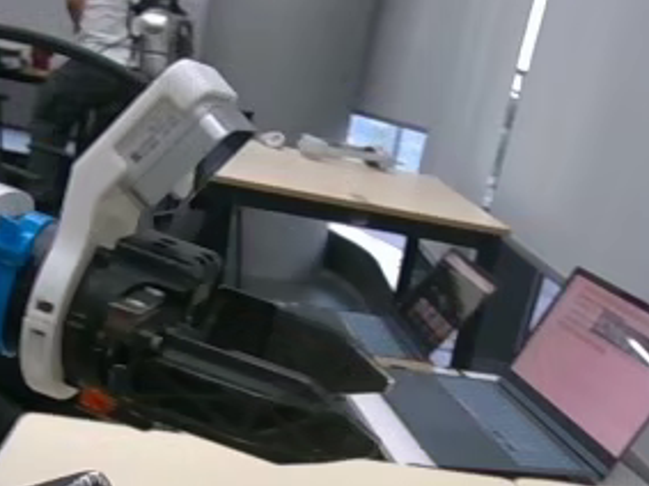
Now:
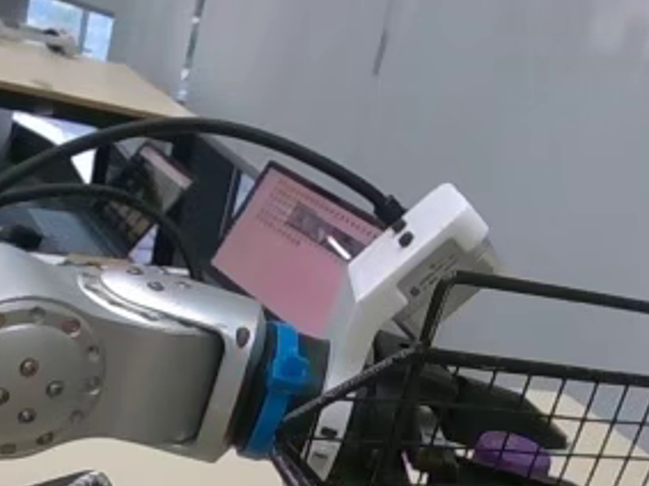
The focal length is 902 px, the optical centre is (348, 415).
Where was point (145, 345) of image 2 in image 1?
moved
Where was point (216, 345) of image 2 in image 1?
moved
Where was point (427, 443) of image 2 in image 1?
out of view
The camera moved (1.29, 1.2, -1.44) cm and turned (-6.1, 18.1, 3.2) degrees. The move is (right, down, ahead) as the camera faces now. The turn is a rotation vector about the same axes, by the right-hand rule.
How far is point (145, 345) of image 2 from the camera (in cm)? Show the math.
In image 1: it moved, so can't triangulate
Estimated depth ≈ 27.8 cm
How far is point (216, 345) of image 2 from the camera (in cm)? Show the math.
In image 1: it moved, so can't triangulate
Estimated depth ≈ 29.0 cm
